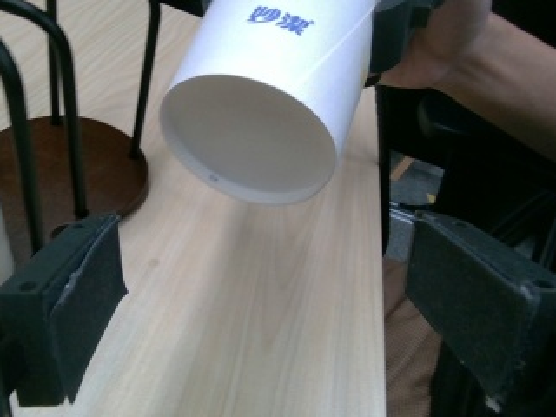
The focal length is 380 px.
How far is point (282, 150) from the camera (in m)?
0.100
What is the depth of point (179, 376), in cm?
18.7
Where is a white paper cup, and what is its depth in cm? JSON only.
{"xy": [259, 105], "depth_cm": 9.0}
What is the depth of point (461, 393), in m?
0.261
